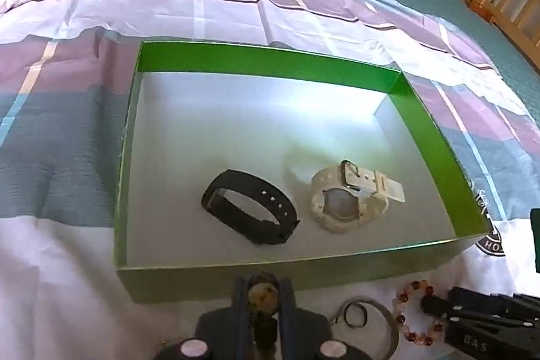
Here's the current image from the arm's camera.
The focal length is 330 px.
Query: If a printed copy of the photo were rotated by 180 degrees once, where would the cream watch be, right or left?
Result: Left.
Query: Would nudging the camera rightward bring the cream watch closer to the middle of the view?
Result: Yes.
